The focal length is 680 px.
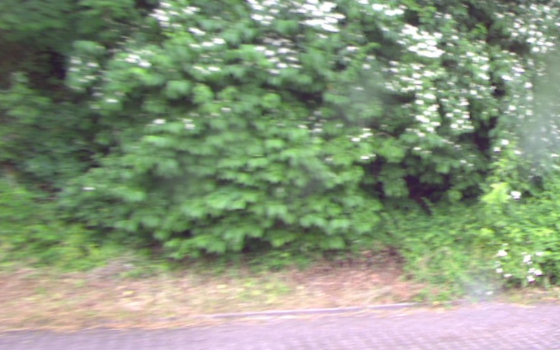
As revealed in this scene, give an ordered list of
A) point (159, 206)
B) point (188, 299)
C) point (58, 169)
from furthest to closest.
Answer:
point (58, 169) → point (159, 206) → point (188, 299)

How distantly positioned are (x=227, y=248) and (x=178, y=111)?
1564 millimetres

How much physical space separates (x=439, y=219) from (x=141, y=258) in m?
3.54

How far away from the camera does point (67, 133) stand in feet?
29.1

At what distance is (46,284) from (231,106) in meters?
2.61

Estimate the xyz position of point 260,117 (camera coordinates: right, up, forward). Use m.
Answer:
(-0.19, 0.60, 7.49)

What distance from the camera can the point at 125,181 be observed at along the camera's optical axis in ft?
25.5

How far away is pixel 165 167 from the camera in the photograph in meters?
7.38

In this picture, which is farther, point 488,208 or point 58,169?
point 58,169

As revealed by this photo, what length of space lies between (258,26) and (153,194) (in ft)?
7.01

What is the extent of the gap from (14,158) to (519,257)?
5.91m

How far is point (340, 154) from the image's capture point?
7.64 meters

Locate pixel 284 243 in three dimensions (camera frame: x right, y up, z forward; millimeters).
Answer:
(77, -785, 8204)

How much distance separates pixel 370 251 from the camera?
8.19 m

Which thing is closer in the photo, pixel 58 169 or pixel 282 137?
pixel 282 137

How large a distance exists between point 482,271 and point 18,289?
197 inches

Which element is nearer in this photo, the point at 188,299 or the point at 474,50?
the point at 188,299

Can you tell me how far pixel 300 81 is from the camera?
25.0 feet

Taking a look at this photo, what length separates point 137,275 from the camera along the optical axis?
7.97m

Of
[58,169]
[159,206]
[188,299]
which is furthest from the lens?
[58,169]

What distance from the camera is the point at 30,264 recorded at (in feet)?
26.1

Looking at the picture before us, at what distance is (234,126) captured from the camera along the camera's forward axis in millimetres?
7443

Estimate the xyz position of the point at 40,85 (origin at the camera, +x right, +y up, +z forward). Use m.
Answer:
(-3.14, 1.15, 10.07)
